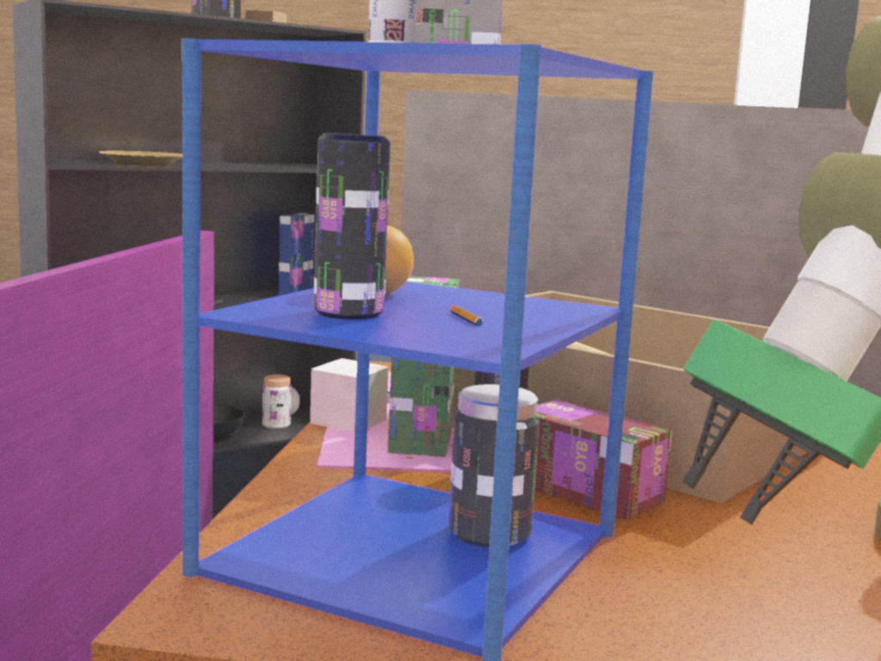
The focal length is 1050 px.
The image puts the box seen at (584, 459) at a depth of 96.9cm.
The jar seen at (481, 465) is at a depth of 84.3cm.
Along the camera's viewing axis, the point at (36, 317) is 105.8cm out.
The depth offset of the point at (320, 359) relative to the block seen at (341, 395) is 121.3cm.
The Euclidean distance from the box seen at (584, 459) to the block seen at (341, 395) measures 31.8cm.
